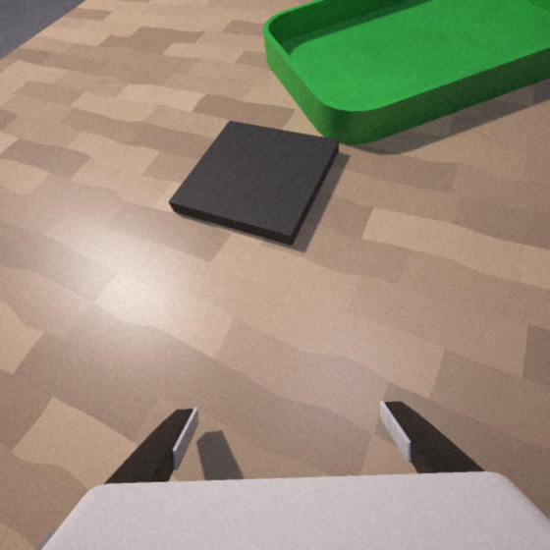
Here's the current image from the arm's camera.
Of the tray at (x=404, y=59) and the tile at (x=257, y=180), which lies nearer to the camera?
tile
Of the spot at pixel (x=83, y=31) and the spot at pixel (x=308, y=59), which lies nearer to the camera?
spot at pixel (x=308, y=59)
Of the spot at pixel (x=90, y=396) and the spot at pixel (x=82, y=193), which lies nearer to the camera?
spot at pixel (x=90, y=396)
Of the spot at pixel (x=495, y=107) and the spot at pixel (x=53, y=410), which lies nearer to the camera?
spot at pixel (x=53, y=410)
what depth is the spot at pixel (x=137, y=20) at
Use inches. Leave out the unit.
13
